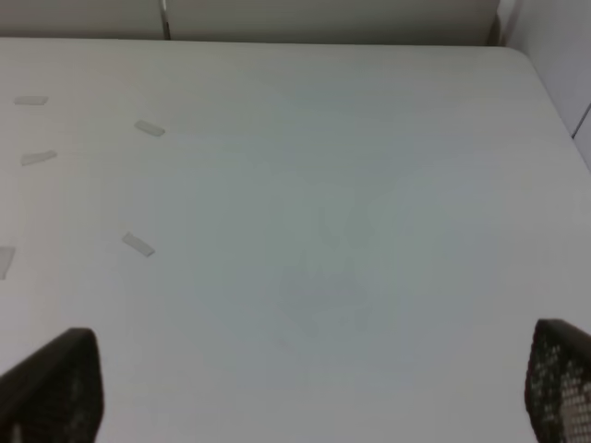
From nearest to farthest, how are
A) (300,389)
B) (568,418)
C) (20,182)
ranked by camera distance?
1. (568,418)
2. (300,389)
3. (20,182)

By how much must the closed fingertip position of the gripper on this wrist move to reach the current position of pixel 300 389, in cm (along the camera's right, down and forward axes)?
(0.0, 8.1, 25.9)

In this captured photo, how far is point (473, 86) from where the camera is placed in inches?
24.08

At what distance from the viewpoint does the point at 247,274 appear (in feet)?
1.416

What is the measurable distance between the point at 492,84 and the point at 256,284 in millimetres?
367

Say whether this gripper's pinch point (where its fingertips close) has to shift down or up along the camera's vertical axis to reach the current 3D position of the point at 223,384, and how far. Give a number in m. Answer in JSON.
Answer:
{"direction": "down", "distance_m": 0.078}

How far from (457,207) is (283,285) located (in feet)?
0.575

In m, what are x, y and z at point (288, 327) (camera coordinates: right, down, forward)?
(-0.004, 0.075, 0.410)

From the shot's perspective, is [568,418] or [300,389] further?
[300,389]

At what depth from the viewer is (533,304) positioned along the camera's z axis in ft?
1.398

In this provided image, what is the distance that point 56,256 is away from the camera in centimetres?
43.8

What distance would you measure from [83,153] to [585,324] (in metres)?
0.444

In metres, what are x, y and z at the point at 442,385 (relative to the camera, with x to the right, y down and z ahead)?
(0.102, 0.109, 0.382)

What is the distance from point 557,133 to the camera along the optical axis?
1.832 ft

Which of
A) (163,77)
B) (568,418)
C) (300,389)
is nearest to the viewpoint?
(568,418)

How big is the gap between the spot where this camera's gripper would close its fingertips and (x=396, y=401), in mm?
276

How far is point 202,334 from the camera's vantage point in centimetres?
40.5

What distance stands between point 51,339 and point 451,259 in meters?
0.308

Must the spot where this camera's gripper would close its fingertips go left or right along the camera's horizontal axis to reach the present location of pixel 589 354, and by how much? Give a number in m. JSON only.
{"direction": "right", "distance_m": 0.048}

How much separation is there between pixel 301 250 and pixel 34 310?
0.203 meters

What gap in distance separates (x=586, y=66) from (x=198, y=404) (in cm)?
46.1

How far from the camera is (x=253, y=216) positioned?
46.9 centimetres

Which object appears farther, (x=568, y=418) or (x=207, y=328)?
(x=207, y=328)

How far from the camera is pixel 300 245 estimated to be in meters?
0.451

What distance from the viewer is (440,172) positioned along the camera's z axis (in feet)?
1.711

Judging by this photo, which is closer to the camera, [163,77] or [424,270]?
[424,270]

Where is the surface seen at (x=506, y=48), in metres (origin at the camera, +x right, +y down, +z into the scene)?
(0.250, -0.208, 0.660)
